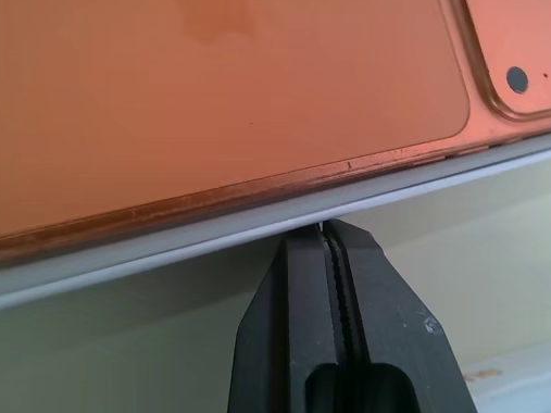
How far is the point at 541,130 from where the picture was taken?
10.8 cm

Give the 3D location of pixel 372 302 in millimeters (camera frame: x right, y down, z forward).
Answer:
(15, 15, 66)

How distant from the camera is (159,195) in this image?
77mm

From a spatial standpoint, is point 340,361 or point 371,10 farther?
point 371,10

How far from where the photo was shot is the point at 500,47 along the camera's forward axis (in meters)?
0.100

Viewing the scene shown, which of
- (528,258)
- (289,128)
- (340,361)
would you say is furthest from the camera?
(528,258)

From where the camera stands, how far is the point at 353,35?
0.091 metres

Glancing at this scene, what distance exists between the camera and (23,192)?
0.073m

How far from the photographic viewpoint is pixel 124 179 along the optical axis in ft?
0.250

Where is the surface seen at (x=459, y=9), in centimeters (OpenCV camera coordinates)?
(4.4, -4.7, 10.0)

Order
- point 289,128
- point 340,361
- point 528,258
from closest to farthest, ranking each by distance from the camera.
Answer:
point 340,361 < point 289,128 < point 528,258

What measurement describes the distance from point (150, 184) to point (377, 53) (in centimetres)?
5.5

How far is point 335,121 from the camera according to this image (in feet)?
0.287

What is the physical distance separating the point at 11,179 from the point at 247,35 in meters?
0.050

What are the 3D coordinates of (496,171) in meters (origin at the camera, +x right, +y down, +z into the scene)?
(0.051, -0.008, 0.099)

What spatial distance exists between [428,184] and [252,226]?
39 millimetres

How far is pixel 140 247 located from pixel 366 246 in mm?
41

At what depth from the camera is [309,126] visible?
0.281 ft

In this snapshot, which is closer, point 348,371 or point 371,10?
point 348,371

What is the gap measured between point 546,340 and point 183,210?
0.334 ft

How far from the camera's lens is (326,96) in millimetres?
88

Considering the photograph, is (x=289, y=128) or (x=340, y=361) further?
(x=289, y=128)
